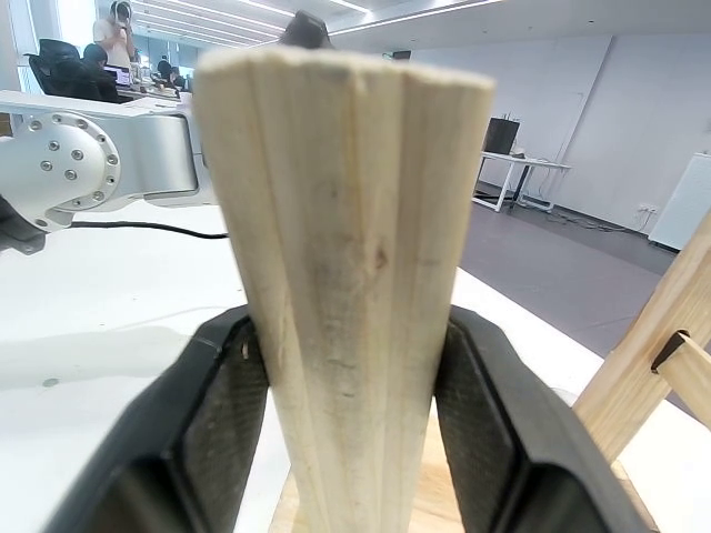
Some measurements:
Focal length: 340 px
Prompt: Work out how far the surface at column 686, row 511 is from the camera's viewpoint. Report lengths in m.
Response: 0.236 m

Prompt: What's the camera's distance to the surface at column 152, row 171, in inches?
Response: 8.4 in

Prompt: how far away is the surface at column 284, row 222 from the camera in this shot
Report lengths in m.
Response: 0.061 m

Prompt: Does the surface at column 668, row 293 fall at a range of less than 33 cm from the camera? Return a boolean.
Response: true

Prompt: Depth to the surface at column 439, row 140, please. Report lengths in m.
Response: 0.056 m

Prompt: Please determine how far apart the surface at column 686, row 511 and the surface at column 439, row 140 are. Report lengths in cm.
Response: 34.5 cm

